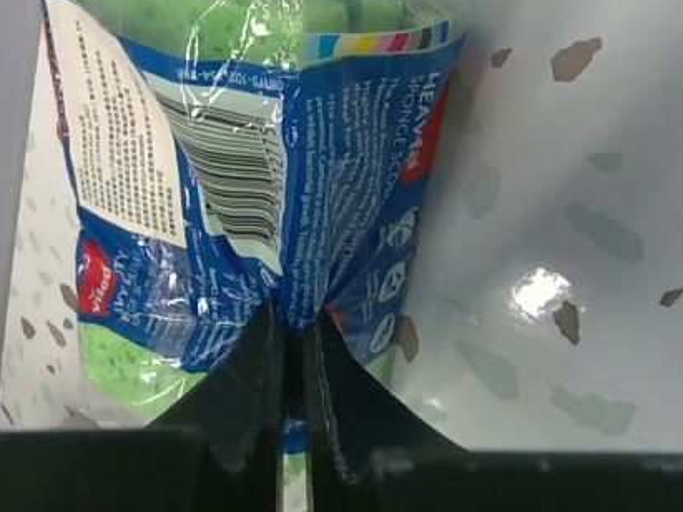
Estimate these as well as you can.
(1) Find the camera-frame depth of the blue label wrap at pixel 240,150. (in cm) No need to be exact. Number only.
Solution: 11
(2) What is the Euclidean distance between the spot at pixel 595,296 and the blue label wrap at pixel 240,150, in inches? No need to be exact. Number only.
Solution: 3
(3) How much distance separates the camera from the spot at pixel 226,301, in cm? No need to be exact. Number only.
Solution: 14
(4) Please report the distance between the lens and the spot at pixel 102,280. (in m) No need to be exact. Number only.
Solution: 0.16
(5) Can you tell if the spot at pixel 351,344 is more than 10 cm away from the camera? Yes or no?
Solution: yes
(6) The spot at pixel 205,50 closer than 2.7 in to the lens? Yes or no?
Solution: no
